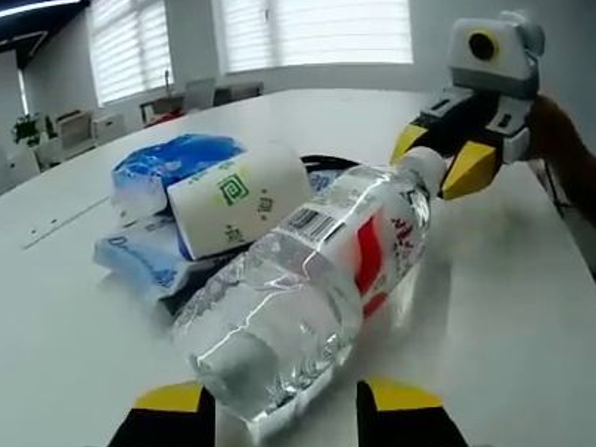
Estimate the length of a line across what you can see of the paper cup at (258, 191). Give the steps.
Actual size ~ 8.8 cm
Edges: (178, 229), (304, 170)
Size in pixels = sqrt((304 - 178)**2 + (229 - 170)**2) = 139 px
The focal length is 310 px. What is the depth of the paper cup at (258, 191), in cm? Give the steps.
Depth = focal length * actual size / size in pixels = 310 * 8.8 / 139 = 19.6 cm
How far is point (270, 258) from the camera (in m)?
0.117
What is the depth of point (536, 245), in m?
0.216
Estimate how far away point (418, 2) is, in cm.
159.4
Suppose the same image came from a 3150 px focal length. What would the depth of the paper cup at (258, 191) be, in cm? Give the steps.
Depth = focal length * actual size / size in pixels = 3150 * 8.8 / 139 = 199.4 cm
